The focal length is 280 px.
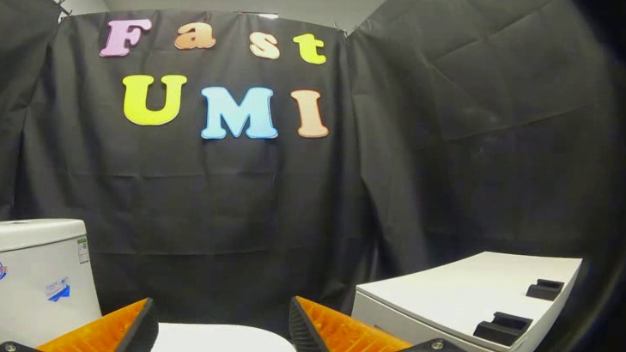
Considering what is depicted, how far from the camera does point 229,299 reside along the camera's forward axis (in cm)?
107.0

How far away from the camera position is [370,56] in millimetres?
1456

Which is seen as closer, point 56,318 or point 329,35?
point 56,318

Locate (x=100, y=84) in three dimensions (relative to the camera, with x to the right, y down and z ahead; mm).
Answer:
(-995, -543, 1015)

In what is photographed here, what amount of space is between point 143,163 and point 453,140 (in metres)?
1.32

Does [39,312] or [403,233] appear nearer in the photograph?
[39,312]

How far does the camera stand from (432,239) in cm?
108.8

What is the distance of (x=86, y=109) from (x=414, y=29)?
1.68 m

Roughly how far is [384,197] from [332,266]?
45.9 cm

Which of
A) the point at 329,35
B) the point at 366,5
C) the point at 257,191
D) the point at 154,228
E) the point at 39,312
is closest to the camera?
the point at 39,312

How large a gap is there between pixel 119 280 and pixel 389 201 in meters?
1.25

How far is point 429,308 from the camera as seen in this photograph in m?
0.36

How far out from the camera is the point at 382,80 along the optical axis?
137.9 cm

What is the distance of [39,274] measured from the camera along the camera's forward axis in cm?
28.6

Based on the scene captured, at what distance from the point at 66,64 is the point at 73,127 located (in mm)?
452

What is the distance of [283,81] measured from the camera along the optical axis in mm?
1468

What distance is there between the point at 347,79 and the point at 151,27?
121.0 centimetres

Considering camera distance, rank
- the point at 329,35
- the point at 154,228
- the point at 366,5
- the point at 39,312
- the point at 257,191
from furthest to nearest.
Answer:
the point at 366,5 > the point at 329,35 > the point at 257,191 > the point at 154,228 > the point at 39,312

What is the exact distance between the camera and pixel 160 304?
93.4cm

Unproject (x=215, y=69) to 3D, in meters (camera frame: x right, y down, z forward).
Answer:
(-0.481, -0.664, 1.337)

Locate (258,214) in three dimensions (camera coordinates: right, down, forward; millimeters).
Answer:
(-236, 195, 1220)

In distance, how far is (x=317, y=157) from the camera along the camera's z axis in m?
1.41

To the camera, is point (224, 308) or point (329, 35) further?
point (329, 35)
